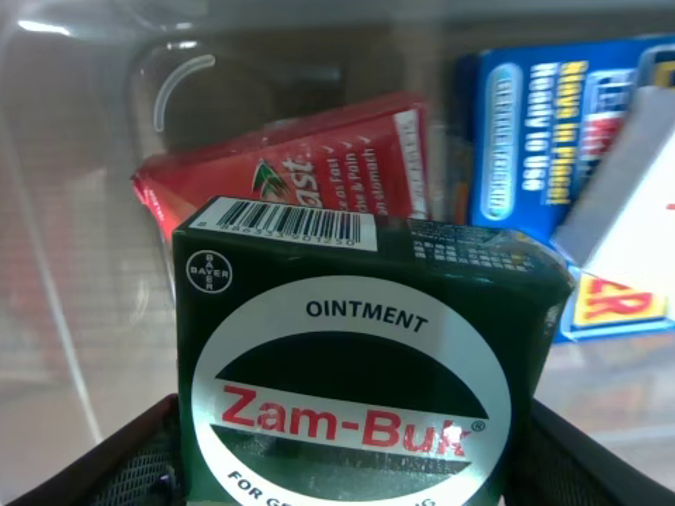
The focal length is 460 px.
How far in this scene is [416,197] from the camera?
0.432 feet

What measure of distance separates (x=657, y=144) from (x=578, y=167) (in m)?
0.02

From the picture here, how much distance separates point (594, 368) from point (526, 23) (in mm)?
149

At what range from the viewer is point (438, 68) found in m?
0.15

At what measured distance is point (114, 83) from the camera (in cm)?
14.8

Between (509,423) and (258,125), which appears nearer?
(509,423)

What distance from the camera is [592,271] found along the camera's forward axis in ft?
0.42

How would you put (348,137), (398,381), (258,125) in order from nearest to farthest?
(398,381) → (348,137) → (258,125)

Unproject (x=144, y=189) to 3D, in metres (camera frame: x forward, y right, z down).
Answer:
(0.127, -0.054, -0.018)

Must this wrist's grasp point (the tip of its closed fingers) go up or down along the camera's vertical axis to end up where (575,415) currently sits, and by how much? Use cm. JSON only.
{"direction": "down", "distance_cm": 4.3}

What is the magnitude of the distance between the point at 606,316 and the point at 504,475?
10.7cm

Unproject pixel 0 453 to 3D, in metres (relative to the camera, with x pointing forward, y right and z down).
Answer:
(0.197, -0.148, 0.088)

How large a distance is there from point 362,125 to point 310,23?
48mm

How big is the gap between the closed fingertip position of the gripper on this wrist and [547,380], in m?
0.15

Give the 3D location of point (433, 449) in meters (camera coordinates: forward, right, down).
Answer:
(0.077, 0.016, 0.033)

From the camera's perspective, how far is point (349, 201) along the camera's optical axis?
0.13m

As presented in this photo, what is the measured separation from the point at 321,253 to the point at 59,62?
0.13m

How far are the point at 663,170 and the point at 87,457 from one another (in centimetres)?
13.8

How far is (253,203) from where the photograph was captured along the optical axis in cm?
8.5

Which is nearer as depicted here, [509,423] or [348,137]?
[509,423]

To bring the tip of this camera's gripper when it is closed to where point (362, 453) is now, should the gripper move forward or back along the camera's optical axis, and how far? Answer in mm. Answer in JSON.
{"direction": "back", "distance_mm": 17}

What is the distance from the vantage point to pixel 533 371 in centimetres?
7.3

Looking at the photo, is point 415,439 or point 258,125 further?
point 258,125

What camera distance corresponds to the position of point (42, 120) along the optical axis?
150 millimetres

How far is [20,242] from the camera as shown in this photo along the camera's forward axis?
6.47 inches

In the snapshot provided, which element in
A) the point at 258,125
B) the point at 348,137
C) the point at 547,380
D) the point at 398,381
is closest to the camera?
the point at 398,381

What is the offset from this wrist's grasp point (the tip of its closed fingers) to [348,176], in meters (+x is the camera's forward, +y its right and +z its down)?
(0.031, 0.004, -0.055)
